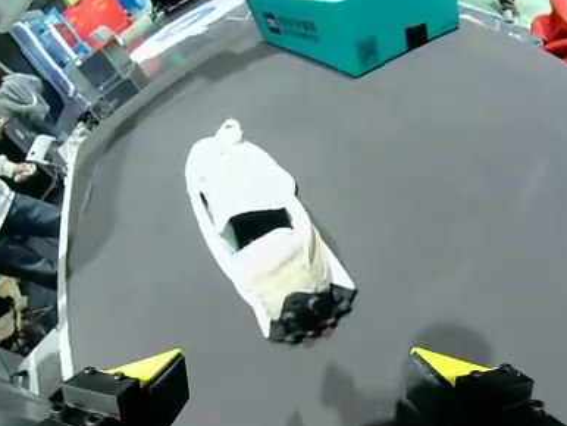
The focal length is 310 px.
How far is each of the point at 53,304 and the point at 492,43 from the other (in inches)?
91.20

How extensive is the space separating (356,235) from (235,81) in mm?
469

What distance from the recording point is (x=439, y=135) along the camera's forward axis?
342 millimetres

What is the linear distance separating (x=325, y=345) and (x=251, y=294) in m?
0.09

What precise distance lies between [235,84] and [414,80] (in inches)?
14.08

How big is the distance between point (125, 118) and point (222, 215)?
2.342ft

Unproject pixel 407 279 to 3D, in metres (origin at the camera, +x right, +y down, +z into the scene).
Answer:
(0.111, 0.059, 0.259)

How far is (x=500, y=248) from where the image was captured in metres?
0.24

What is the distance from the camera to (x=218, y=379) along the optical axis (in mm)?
266

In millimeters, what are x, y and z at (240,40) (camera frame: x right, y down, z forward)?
(-128, -501, 798)

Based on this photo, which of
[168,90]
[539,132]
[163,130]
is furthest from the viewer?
[168,90]

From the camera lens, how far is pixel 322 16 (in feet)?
1.39

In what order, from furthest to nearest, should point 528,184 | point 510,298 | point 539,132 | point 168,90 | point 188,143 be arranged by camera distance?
1. point 168,90
2. point 188,143
3. point 539,132
4. point 528,184
5. point 510,298

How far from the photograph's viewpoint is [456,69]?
409mm

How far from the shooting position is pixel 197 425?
0.797 ft

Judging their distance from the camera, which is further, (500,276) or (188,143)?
(188,143)

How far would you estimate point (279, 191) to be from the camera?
264 mm

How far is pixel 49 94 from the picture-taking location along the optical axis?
4029 mm

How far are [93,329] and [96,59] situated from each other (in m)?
2.01

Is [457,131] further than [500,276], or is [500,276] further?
[457,131]

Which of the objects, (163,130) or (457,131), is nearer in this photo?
(457,131)

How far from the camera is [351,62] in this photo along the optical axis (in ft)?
1.49

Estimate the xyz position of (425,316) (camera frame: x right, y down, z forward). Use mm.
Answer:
(120, 86, 234)
